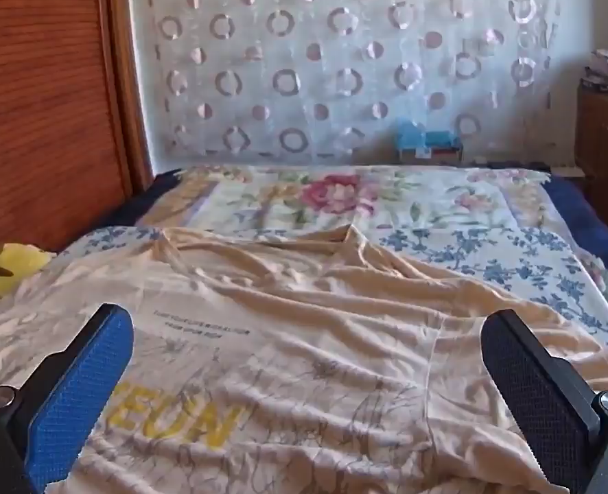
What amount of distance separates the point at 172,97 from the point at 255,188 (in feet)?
3.75

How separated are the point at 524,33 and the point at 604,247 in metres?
1.35

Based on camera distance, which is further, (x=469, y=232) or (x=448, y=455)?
(x=469, y=232)

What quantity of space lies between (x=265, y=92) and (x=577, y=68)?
168.3cm

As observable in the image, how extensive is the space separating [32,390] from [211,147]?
2.36 metres

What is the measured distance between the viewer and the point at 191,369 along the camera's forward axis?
0.33 meters

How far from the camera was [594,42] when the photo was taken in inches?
64.35

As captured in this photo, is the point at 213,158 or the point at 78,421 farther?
the point at 213,158

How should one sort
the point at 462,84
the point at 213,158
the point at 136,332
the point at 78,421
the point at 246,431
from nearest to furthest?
the point at 78,421
the point at 246,431
the point at 136,332
the point at 462,84
the point at 213,158

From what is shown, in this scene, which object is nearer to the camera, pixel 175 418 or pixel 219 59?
pixel 175 418

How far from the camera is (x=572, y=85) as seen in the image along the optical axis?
176.1cm

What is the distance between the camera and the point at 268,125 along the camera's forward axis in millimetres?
2188

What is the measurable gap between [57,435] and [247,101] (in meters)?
2.24

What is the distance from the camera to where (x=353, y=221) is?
1.16 meters

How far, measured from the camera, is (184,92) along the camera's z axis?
218.0cm

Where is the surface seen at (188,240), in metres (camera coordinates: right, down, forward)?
(-0.148, -0.006, 0.530)

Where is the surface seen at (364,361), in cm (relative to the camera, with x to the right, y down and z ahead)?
(4.7, 9.1, 32.5)

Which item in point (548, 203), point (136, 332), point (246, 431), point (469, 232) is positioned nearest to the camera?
point (246, 431)

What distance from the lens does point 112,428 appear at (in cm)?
27.4

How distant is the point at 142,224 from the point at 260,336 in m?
0.87

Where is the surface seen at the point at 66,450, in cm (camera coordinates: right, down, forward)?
(-4.9, 4.5, 7.2)

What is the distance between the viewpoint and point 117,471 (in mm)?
237

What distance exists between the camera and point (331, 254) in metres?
0.48
